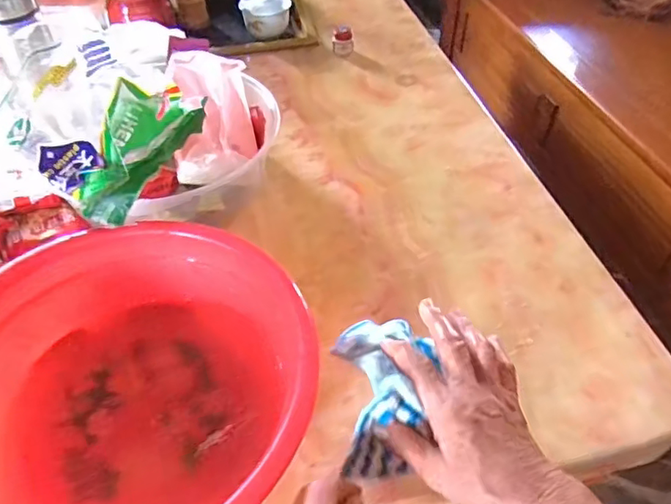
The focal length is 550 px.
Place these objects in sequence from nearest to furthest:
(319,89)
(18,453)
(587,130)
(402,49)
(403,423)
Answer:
(403,423), (18,453), (319,89), (402,49), (587,130)

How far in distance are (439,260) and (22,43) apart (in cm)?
56.5

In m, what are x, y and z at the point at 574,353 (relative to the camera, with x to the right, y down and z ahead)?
(0.238, 0.101, 0.545)

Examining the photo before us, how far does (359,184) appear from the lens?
28.11 inches

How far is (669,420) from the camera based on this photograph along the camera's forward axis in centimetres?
48.6

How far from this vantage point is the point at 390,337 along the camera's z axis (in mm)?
441

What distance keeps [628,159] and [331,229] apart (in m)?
0.852

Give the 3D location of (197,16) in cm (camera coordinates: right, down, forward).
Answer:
(-25.0, -42.6, 98.9)

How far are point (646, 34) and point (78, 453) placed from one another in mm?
1851

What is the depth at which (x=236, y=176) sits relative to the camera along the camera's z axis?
634mm

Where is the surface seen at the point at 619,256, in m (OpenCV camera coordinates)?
(0.683, 0.011, 1.316)

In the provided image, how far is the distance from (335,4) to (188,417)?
2.963 feet

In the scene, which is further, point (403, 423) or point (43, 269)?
point (43, 269)

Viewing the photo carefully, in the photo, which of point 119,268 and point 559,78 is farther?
point 559,78

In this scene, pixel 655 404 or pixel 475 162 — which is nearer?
pixel 655 404

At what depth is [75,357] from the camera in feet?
1.703

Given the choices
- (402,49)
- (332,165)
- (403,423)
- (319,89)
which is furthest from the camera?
(402,49)

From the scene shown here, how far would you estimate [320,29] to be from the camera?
3.360ft

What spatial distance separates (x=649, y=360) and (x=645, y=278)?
815mm

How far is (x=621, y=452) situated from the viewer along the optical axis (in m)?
0.469

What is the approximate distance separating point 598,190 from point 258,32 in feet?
2.895

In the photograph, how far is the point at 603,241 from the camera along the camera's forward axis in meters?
1.393

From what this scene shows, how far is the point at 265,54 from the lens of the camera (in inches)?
38.33
